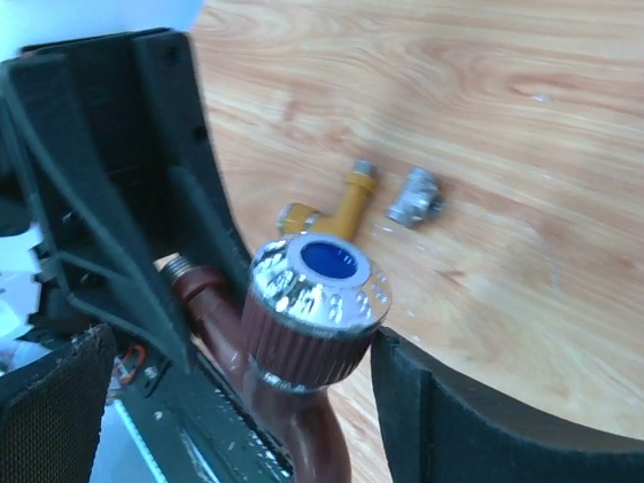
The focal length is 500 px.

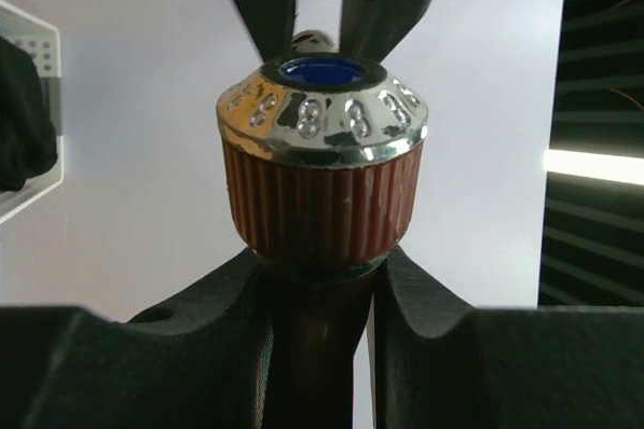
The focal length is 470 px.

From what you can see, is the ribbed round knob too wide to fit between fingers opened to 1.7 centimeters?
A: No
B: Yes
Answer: B: Yes
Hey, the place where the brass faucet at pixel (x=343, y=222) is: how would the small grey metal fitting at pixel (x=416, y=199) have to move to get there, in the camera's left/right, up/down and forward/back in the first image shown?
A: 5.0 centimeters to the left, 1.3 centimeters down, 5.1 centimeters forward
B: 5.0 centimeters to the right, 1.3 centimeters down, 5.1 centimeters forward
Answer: A: 5.0 centimeters to the left, 1.3 centimeters down, 5.1 centimeters forward
